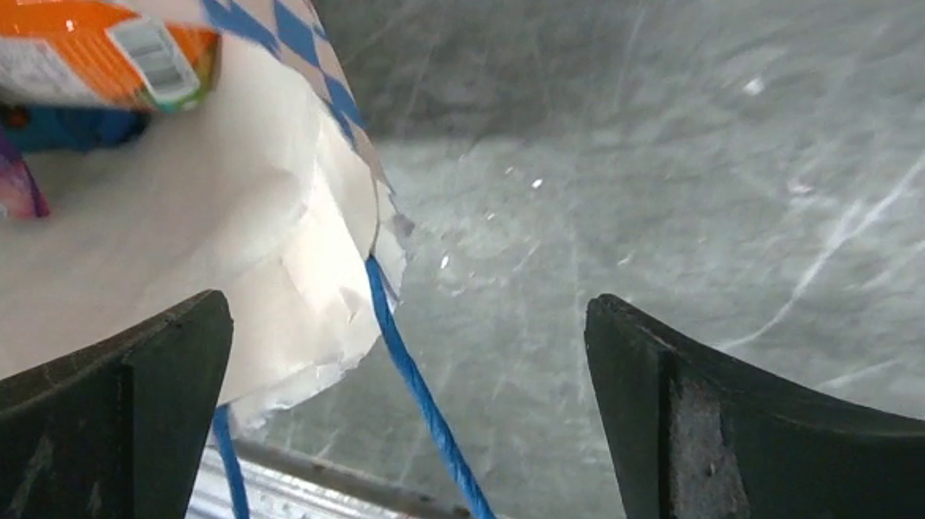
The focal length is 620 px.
Input: does the orange packet at [59, 48] fall within 30 cm of gripper tips
(yes/no)
Output: yes
